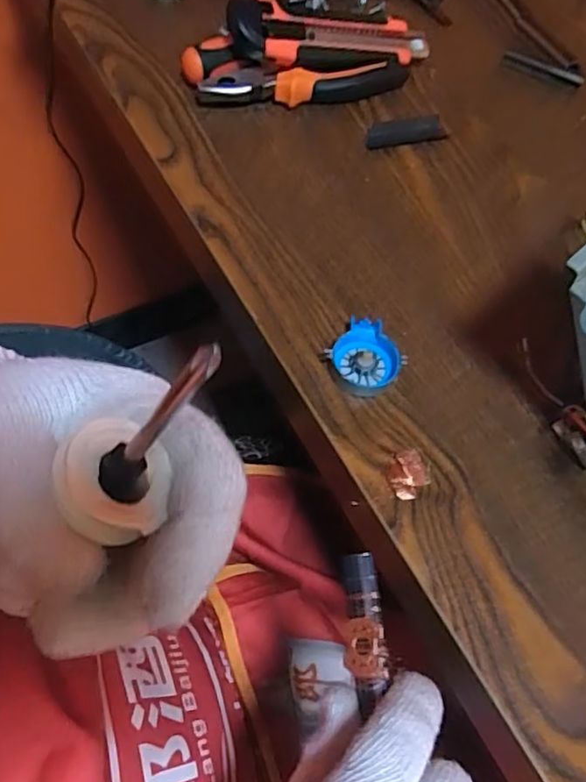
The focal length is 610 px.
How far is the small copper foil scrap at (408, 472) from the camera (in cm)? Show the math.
Edge pixels: (408, 449), (408, 501)
Real span ≈ 2.8 cm
Apparent span = 501 − 449 = 52 px
Depth = focal length × real span / apparent span = 610 × 2.8 / 52 = 32.8 cm
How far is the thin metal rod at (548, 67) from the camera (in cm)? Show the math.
Edge pixels: (502, 56), (584, 82)
Real span ≈ 6.8 cm
Apparent span = √((584 − 502)² + (82 − 56)²) = 86 px
Depth = focal length × real span / apparent span = 610 × 6.8 / 86 = 48.2 cm
